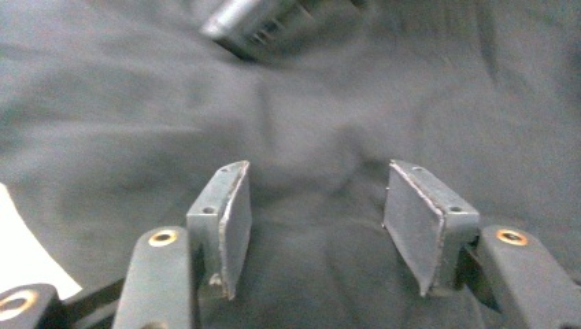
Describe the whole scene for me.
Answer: A gripper with two grey fingers is held open over a dark, wrinkled sheet. A blurry dark grey object lies near the top edge, and part of something white shows at the left edge. Nothing is held between the fingers.
What's the depth of the spot at pixel column 278, row 288 in this frame? No need to be exact.
Answer: approximately 11 centimetres
Which sits closer to the camera, the fabric at pixel column 137, row 117 or the spot at pixel column 258, row 276, in this frame?
Answer: the spot at pixel column 258, row 276
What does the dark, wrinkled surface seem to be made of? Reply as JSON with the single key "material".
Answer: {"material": "fabric"}
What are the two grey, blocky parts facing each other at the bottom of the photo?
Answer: They are the two fingers of the gripper.
